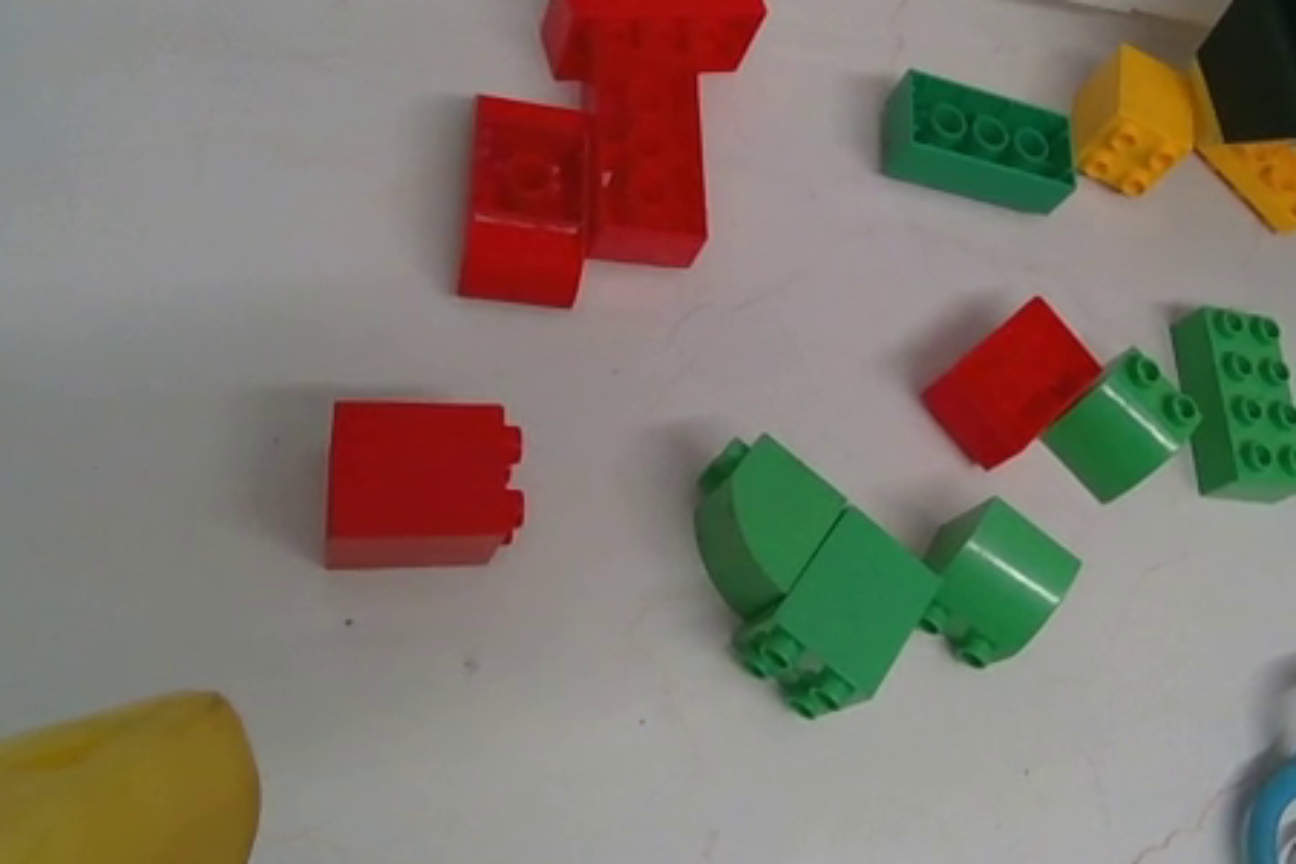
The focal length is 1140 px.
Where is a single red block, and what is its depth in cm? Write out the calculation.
Position in the image: (421, 482)
Opposite edges: (326, 485), (511, 485)
Size in the image = 511 - 326 = 185 px
Actual size ≈ 4.0 cm
Depth = focal length × actual size / size in the image = 1140 × 4.0 / 185 = 24.6 cm
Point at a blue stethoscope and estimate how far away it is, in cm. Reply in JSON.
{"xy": [1268, 853], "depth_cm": 32.1}
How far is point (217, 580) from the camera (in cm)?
25.9
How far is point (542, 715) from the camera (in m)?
0.273
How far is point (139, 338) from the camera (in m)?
0.274
